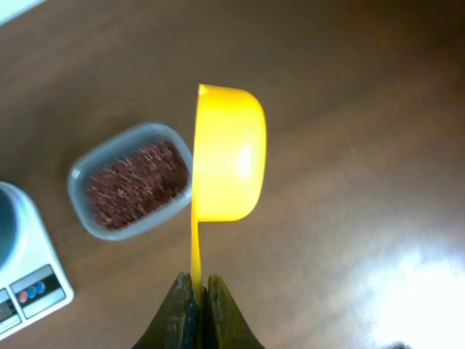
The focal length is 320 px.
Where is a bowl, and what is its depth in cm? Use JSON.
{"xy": [144, 134], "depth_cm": 42.0}
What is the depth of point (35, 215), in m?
0.461
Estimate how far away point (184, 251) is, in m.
0.449
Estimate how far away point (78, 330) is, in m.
0.447
